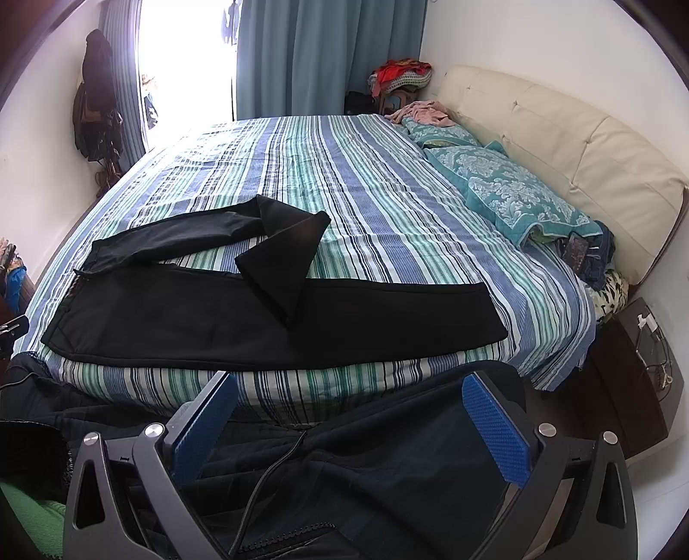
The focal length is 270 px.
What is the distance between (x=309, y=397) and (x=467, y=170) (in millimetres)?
842

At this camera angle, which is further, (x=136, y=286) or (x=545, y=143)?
(x=545, y=143)

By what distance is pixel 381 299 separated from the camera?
0.433 meters

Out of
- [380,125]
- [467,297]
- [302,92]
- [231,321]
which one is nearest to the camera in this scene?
[231,321]

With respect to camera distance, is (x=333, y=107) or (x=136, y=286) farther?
(x=333, y=107)

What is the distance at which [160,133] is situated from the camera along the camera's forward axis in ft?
6.870

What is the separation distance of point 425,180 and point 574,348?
719mm

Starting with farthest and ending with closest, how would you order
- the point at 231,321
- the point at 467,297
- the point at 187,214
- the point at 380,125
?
1. the point at 380,125
2. the point at 187,214
3. the point at 467,297
4. the point at 231,321

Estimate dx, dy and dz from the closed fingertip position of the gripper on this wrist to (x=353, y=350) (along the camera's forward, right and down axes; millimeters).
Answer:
(242, 6, 37)

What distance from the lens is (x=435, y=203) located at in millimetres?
722

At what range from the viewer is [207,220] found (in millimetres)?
561

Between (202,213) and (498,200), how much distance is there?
31.32 inches

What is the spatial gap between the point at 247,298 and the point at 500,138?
1.267 metres

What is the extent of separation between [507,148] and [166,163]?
60.47 inches

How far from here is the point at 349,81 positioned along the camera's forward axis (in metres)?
1.845

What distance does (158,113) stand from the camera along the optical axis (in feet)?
6.454

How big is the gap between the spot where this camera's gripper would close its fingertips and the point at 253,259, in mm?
294

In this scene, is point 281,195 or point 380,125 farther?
point 380,125

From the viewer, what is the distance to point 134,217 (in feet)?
1.898

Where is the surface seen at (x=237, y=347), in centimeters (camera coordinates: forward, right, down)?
(34.8, -15.6, 7.1)

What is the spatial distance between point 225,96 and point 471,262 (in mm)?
3034

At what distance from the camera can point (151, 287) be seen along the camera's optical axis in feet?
1.280

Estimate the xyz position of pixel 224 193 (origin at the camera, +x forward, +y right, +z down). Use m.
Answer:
(0.671, -0.362, -0.303)

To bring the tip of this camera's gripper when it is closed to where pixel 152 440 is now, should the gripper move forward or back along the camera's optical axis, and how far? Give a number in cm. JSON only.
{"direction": "back", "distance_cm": 7.3}

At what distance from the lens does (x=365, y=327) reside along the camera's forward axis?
1.301ft

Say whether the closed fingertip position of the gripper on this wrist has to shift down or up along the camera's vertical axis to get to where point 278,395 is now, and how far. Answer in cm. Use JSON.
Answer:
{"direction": "down", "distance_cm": 9.4}

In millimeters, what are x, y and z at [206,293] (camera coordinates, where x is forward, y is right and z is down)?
(401, -237, -7)
